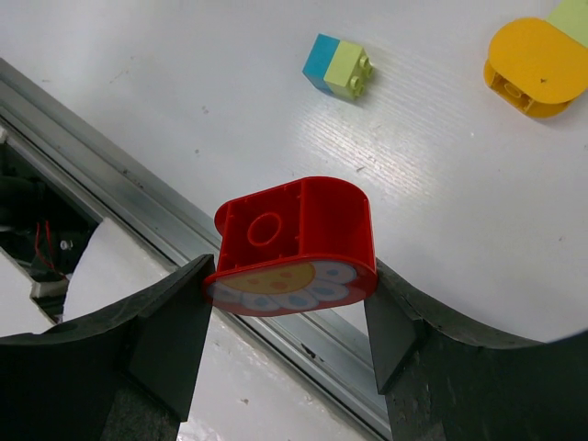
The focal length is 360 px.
1. Give me the width of the red lego, please.
approximately 52 mm
